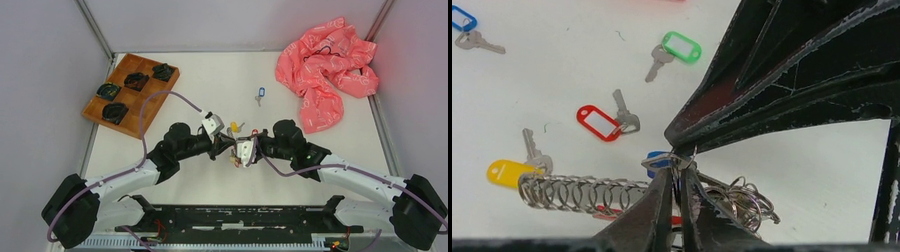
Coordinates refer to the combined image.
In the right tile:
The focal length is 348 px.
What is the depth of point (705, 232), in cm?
8.2
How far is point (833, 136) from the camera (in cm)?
35.3
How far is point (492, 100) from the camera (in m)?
0.329
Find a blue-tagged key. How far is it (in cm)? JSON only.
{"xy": [458, 15], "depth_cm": 37.1}
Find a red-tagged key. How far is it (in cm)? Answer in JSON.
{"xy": [600, 123], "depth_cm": 32.6}
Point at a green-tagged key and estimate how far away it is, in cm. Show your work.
Pixel: (680, 48)
Edge pixels: (676, 56), (687, 37)
Size in the image = √((687 − 676)² + (56 − 37)²) = 22 px
Actual size ≈ 2.4 cm
Distance = focal length × actual size / size in the image = 348 × 2.4 / 22 = 38.0 cm
